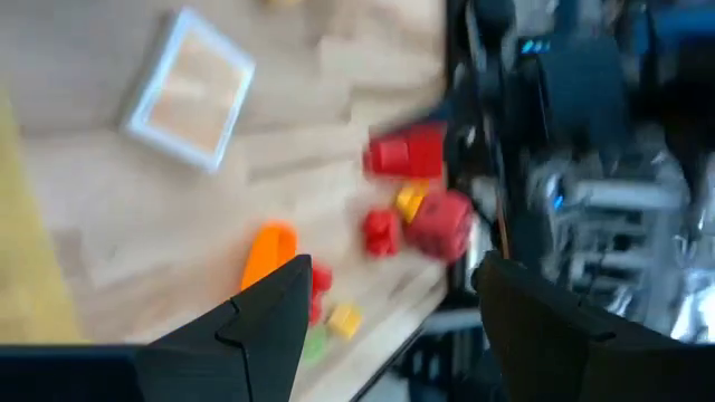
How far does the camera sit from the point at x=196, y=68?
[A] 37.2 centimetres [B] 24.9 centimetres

B

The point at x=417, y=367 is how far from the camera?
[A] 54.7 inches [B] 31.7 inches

B

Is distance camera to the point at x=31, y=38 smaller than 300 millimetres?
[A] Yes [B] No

A

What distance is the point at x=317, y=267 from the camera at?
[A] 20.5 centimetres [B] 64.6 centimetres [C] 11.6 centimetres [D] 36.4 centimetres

D

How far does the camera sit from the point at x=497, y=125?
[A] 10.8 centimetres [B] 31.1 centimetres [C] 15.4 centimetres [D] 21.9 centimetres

D

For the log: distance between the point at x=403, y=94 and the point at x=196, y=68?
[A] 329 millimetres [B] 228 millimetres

A

